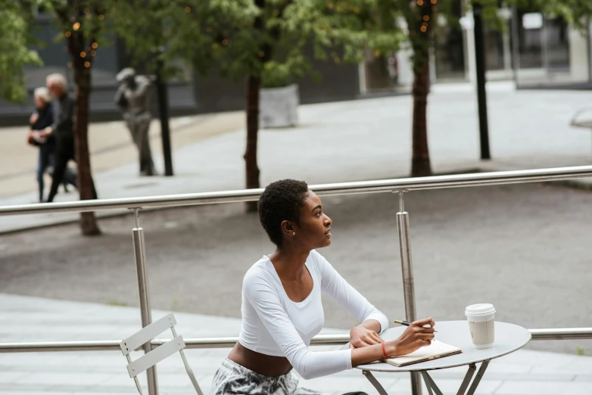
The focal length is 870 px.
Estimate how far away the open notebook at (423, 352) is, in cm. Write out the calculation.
Endpoints: (385, 362), (456, 346)
Physical size: about 25.9 cm
Apparent size = sqrt((456 - 385)^2 + (362 - 346)^2) = 73 px
Distance = focal length * physical size / apparent size = 870 * 25.9 / 73 = 308.7 cm
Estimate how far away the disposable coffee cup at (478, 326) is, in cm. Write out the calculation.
Endpoints: (480, 303), (480, 349)
Physical size: about 16.7 cm
Apparent size = 349 - 303 = 46 px
Distance = focal length * physical size / apparent size = 870 * 16.7 / 46 = 315.8 cm
